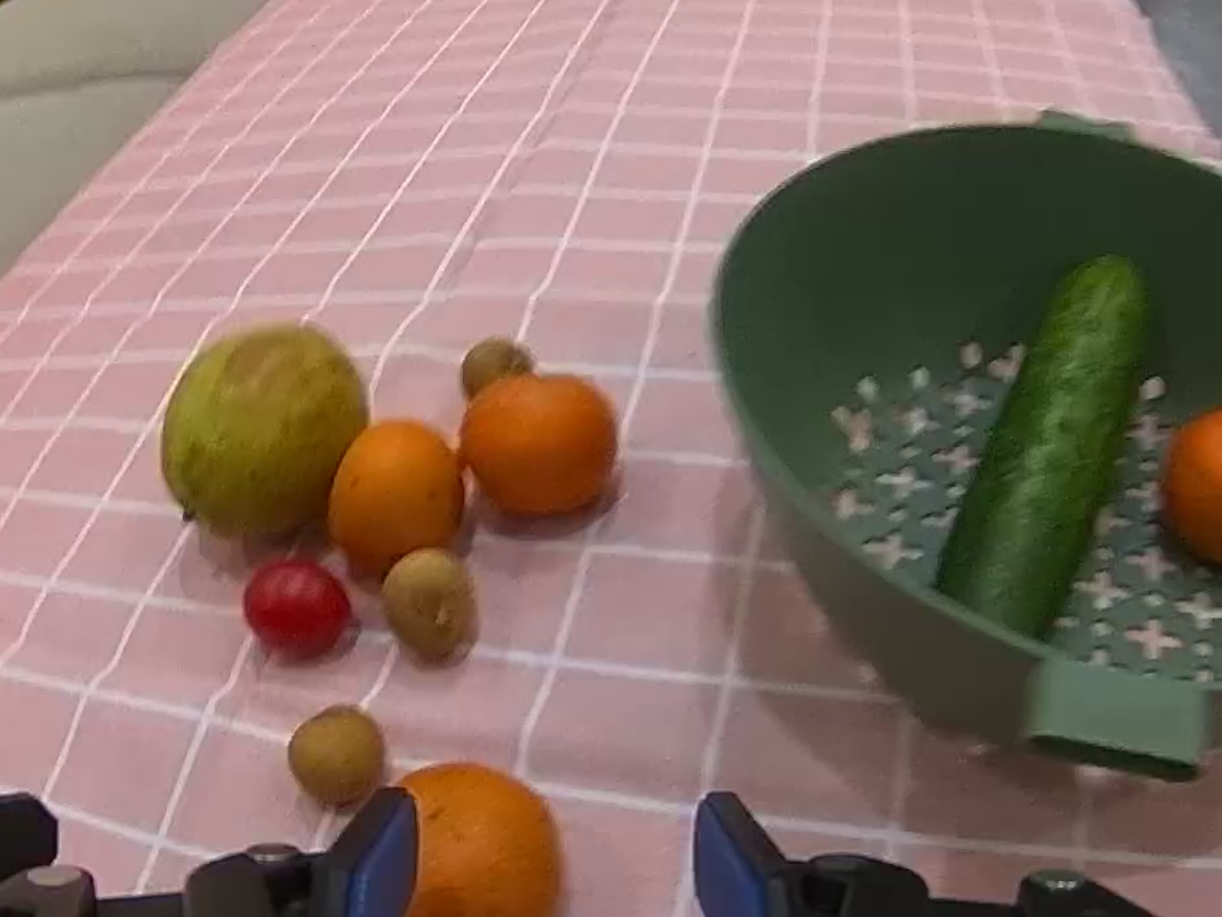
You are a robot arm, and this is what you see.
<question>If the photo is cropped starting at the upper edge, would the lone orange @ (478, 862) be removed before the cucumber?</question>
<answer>no</answer>
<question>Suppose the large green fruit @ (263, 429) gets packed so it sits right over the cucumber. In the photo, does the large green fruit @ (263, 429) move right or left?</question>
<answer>right</answer>
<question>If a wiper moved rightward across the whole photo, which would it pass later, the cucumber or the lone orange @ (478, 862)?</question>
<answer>the cucumber</answer>
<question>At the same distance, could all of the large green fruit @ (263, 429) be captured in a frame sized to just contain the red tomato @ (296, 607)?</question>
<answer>no</answer>
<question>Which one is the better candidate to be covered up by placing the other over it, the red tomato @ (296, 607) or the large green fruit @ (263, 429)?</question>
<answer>the red tomato</answer>
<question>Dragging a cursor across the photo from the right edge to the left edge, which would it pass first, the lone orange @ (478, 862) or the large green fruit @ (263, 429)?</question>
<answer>the lone orange</answer>
